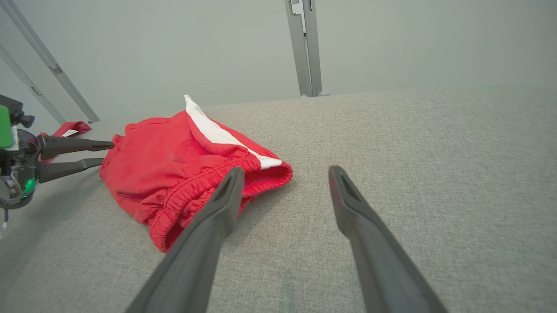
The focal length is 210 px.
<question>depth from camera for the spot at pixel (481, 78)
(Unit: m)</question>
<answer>Approximately 0.528 m</answer>
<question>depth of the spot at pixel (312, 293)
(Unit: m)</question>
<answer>Approximately 0.138 m</answer>
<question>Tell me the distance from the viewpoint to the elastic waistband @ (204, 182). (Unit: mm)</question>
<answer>Approximately 169 mm</answer>
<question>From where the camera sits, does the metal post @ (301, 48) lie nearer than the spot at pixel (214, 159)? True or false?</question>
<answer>False</answer>
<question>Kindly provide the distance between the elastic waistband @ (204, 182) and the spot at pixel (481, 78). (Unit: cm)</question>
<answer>Approximately 71.7 cm</answer>
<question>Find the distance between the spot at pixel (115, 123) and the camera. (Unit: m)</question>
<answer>Approximately 0.476 m</answer>
